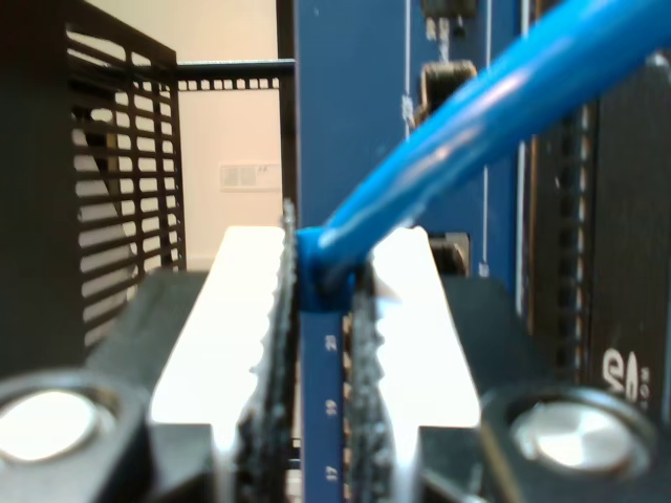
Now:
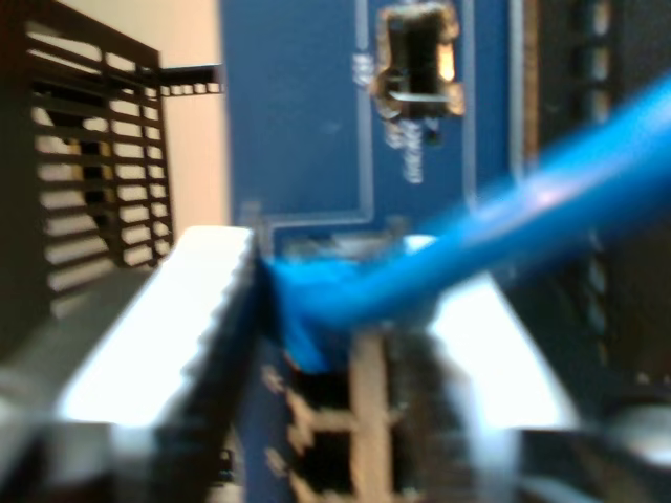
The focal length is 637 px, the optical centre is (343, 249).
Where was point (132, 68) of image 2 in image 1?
[149, 65]
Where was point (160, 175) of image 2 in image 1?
[173, 168]
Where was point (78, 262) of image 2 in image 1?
[103, 249]
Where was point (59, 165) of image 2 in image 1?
[91, 158]
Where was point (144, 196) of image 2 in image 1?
[158, 188]
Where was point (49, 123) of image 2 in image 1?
[83, 118]
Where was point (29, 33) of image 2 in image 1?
[69, 34]
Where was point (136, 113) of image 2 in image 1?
[153, 110]
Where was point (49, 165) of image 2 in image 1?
[84, 158]
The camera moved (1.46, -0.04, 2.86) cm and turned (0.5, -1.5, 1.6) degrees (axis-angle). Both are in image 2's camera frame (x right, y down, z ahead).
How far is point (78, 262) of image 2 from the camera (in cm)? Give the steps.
Same point in image 1: (103, 249)
Lens distortion: small
With the camera's turn undone = (103, 249) rotated by (-0.5, 1.5, -1.6) degrees = (122, 261)
Disparity in x = 122 - 78 = 44 px
Pixels from centre = 122 - 343 = -221 px
Depth = (focal length · move right - pixels from centre · move ahead) / disparity = (637 · 1.46 - (-221) · 2.86) / 44 = (930.02 - (-632.06)) / 44 = 1562.08 / 44 = 35.5 cm
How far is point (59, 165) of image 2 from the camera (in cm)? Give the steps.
Same point in image 1: (91, 158)
Lens distortion: small
With the camera's turn undone = (91, 158) rotated by (-0.5, 1.5, -1.6) degrees = (108, 171)
Disparity in x = 108 - 59 = 49 px
Pixels from centre = 108 - 343 = -235 px
Depth = (focal length · move right - pixels from centre · move ahead) / disparity = (637 · 1.46 - (-235) · 2.86) / 49 = (930.02 - (-672.1)) / 49 = 1602.12 / 49 = 32.7 cm
